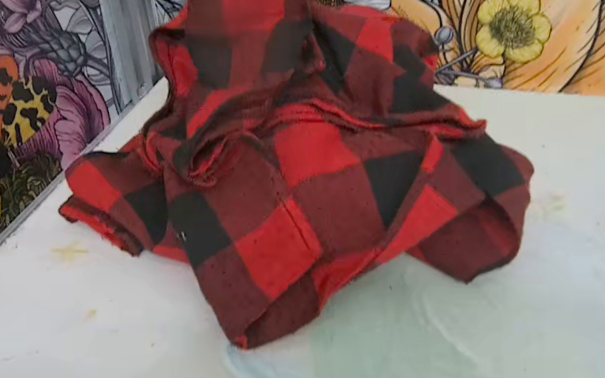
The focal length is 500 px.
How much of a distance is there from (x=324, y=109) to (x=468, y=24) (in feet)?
0.80

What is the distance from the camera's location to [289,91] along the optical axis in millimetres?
268

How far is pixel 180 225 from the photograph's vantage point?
0.24 meters

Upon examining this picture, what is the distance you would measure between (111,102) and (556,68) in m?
0.42

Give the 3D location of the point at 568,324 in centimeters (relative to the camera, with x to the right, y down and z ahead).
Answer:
(12.7, 6.1, 25.2)

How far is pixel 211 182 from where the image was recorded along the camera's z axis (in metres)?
0.24

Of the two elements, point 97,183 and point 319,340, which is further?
point 97,183

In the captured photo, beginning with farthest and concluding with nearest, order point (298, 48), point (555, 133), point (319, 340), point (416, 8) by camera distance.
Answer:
point (416, 8)
point (555, 133)
point (298, 48)
point (319, 340)

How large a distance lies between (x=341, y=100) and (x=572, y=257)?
0.15 m

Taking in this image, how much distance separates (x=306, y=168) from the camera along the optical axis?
0.792ft

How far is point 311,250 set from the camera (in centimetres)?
21.4

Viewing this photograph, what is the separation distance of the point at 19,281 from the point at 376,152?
8.36 inches

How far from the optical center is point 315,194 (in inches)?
9.18

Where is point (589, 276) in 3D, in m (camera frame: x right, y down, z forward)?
(0.150, 0.042, 0.275)

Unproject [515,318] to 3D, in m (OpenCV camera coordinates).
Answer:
(0.104, 0.059, 0.256)

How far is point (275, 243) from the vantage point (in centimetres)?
22.4

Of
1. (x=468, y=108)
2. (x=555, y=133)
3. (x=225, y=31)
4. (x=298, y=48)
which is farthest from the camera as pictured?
(x=468, y=108)

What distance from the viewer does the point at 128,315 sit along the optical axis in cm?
26.1

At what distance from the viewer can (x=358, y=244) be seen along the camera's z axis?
229mm

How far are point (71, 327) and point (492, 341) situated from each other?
0.21 m

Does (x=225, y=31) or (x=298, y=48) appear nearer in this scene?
(x=298, y=48)

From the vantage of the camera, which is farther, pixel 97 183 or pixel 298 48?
pixel 97 183

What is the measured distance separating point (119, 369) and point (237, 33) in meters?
0.18
